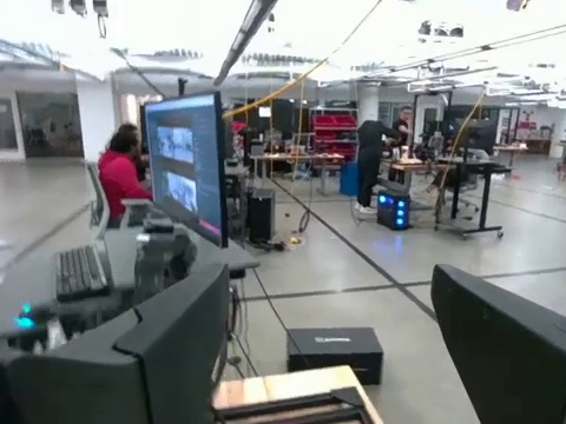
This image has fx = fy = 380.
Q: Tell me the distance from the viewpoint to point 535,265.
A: Estimated at 3.99 meters.
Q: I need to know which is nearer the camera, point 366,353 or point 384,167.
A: Point 366,353, by the look of it.
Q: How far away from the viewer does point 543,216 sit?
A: Point 543,216 sits about 5.76 meters away.
